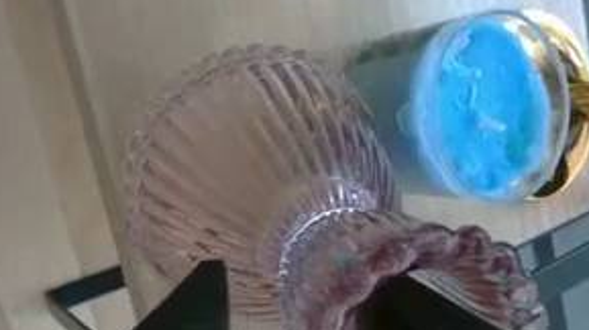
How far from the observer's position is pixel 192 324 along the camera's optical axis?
7.9cm

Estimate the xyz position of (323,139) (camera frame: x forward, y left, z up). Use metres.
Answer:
(0.138, -0.006, 0.005)

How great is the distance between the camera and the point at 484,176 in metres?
0.185

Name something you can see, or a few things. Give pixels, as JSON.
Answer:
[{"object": "pink ribbed glass holder", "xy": [247, 149]}]

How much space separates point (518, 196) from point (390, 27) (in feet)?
0.219

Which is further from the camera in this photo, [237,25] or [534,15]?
[534,15]

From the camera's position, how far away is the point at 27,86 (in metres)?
0.291

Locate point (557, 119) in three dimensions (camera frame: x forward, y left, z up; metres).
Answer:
(0.196, -0.075, 0.013)

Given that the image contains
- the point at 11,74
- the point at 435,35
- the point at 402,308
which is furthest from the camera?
the point at 11,74

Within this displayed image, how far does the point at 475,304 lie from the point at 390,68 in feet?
0.302

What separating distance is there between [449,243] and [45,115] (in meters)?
0.238

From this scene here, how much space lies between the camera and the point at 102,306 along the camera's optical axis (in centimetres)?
31.0

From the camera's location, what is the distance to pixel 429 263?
4.09 inches

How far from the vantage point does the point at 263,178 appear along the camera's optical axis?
13.5 centimetres

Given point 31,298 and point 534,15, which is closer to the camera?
point 534,15

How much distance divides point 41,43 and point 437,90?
7.68 inches

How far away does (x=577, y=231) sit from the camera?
240 mm

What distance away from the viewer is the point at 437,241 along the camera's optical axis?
104 millimetres
